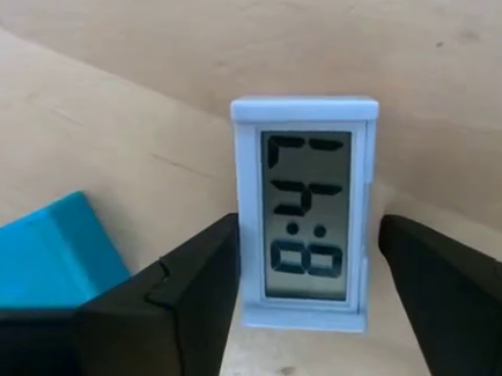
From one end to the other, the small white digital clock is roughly 2.4 inches.
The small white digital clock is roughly 1.3 inches across.
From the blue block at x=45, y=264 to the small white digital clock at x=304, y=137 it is 3.2 inches.
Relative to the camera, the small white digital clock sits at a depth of 3.6 inches.
